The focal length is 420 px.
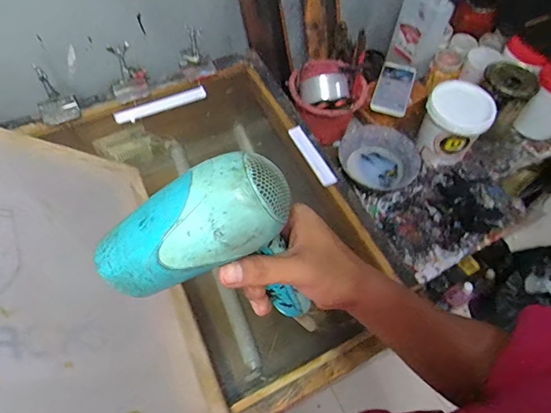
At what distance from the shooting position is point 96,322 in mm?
409

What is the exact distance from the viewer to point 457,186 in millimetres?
841

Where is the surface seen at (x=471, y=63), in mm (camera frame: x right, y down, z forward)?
(420, -307, 893)

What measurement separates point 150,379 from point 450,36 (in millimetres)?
899

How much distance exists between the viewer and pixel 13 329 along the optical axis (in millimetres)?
348

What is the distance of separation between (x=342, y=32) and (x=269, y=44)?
0.536 ft

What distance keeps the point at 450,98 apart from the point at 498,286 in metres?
0.786

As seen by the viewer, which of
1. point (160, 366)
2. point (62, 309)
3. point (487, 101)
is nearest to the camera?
point (62, 309)

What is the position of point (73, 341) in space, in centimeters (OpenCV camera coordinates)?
(-18.4, 12.3, 37.9)

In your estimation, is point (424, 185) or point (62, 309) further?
point (424, 185)

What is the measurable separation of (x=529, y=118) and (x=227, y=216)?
871 millimetres

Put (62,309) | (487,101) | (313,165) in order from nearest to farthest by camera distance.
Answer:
(62,309)
(313,165)
(487,101)

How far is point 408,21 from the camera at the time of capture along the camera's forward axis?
909 mm

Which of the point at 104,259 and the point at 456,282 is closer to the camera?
the point at 104,259

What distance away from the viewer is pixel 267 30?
2.806 feet

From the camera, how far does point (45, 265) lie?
1.342 feet

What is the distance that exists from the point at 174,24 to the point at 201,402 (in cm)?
69.6

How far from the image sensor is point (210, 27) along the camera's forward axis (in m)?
0.851

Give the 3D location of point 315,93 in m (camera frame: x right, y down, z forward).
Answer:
(0.081, -0.229, 0.842)

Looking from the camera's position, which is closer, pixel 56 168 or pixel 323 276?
pixel 323 276

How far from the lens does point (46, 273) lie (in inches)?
15.88

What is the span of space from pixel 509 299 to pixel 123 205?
48.36 inches

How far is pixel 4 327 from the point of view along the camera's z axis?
1.127ft
